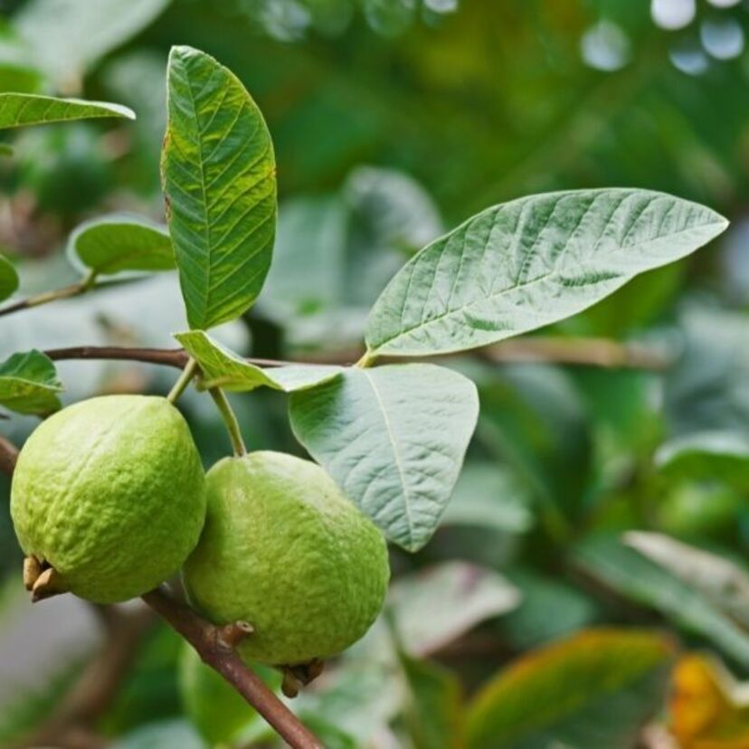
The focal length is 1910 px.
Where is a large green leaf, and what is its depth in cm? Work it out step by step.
Position in the image: (532, 268)
Edges: (366, 330), (706, 208)
Apparent size = √((706 - 366)² + (330 - 208)²) = 361 px
Physical size ≈ 10.6 cm
Depth = focal length · physical size / apparent size = 1910 · 10.6 / 361 = 56.1 cm
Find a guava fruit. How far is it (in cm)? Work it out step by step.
Position in the image: (286, 560)
Edges: (224, 459), (340, 650)
Apparent size = √((340 - 224)² + (650 - 459)²) = 223 px
Physical size ≈ 6.6 cm
Depth = focal length · physical size / apparent size = 1910 · 6.6 / 223 = 56.5 cm
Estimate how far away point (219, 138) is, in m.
0.57
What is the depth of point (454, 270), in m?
0.57
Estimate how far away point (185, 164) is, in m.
0.57
